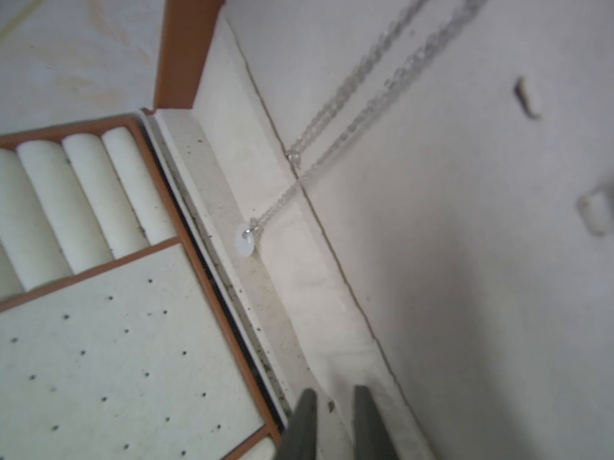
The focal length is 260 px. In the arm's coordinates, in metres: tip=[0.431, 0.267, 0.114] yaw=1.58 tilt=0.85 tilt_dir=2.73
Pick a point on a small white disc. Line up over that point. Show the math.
Small white disc: at (243, 242)
Spot straight below the gripper: (334, 392)
Gap right in the picture ≈ -0.034 m
Gap up in the picture ≈ 0.059 m
Picture right, in the arm's axes = (cos(yaw), sin(yaw)) = (cos(1.58), sin(1.58)) = (-0.009, 1.000)
Picture up, in the arm's axes = (-sin(yaw), cos(yaw)) = (-1.000, -0.009)
Move = gap right × picture right + gap up × picture up = -0.034 × (-0.009, 1.000) + 0.059 × (-1.000, -0.009) = (-0.059, -0.035) m
Target = tip + move = (0.431, 0.267) + (-0.059, -0.035) = (0.372, 0.232) m
Length of the move = √((-0.059)² + (-0.035)²) = 0.069 m
Lined up before the move (within 0.02 m)? 0.069 ≥ 0.02, so no
